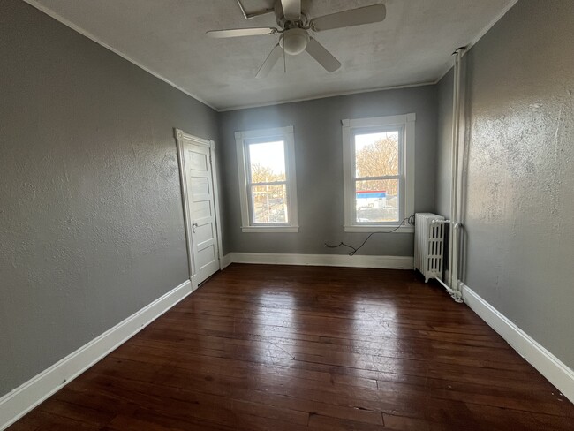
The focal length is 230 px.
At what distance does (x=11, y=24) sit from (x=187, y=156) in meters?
1.70

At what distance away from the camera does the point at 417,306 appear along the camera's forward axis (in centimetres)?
245

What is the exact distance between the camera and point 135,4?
1624 millimetres

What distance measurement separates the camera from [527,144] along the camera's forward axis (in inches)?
64.7

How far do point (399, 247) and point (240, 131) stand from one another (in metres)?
3.09

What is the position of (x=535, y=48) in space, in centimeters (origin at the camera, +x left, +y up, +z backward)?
(-165, 111, -155)

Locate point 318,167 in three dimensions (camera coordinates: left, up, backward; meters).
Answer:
(-0.48, 0.74, -3.59)

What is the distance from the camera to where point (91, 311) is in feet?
6.11

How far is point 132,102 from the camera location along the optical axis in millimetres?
2270

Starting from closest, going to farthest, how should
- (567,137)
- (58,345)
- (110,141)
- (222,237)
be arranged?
1. (567,137)
2. (58,345)
3. (110,141)
4. (222,237)

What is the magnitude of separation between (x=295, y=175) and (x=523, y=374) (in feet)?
10.1

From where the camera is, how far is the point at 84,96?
1.85 m

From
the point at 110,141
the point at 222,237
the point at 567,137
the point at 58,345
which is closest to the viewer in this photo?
the point at 567,137

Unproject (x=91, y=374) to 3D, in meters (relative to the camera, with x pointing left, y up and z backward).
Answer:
(1.45, -1.18, -1.72)

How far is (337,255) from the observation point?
3.72 m

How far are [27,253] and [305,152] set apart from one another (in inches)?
123

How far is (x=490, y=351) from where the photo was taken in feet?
5.76

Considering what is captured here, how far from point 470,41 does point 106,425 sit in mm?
4064

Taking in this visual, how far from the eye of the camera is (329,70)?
79.3 inches

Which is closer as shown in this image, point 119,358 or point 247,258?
point 119,358

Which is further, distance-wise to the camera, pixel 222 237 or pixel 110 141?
pixel 222 237

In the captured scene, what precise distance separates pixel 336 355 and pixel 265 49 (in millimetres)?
2746
